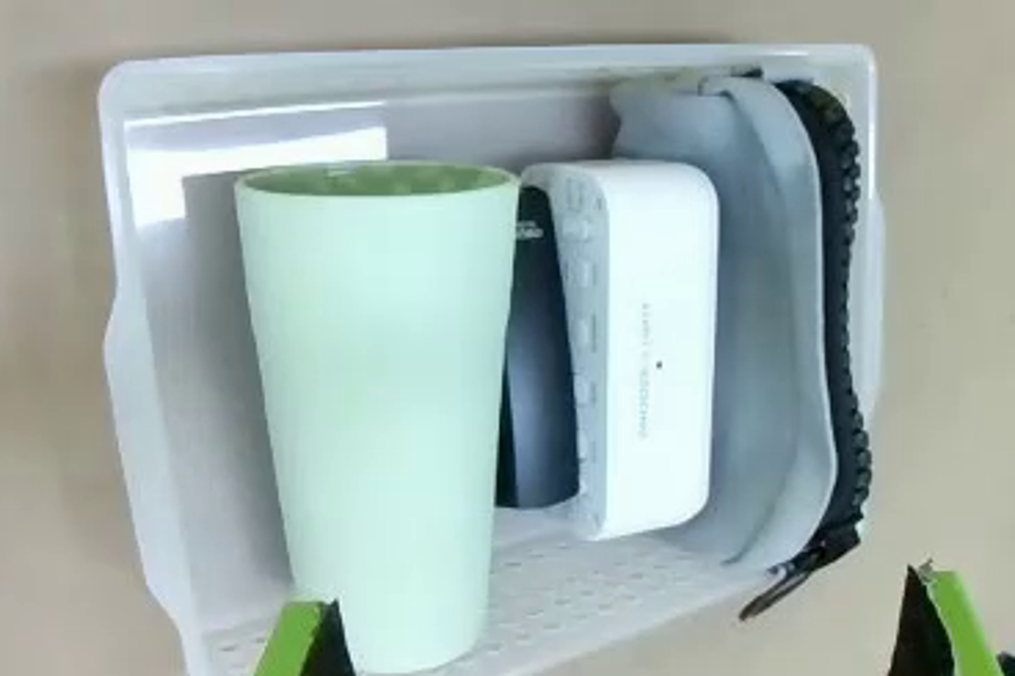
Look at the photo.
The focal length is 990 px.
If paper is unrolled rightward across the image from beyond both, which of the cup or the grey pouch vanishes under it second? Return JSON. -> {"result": "the grey pouch"}
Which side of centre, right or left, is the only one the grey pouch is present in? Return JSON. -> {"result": "right"}
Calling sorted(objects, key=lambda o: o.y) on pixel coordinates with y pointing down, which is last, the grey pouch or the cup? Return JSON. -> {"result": "the cup"}
